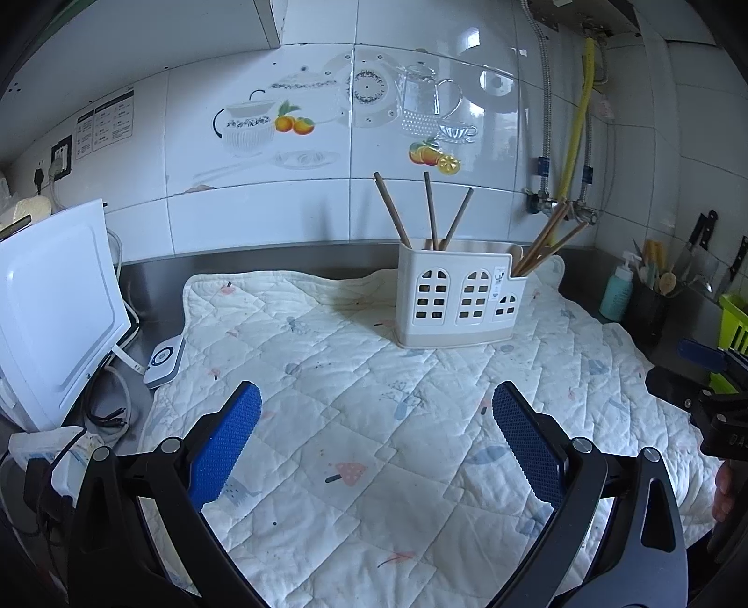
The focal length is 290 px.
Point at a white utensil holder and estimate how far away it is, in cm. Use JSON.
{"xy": [461, 296], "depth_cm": 37.3}
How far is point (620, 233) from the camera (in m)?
0.520
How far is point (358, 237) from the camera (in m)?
0.493
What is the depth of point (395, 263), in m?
0.500
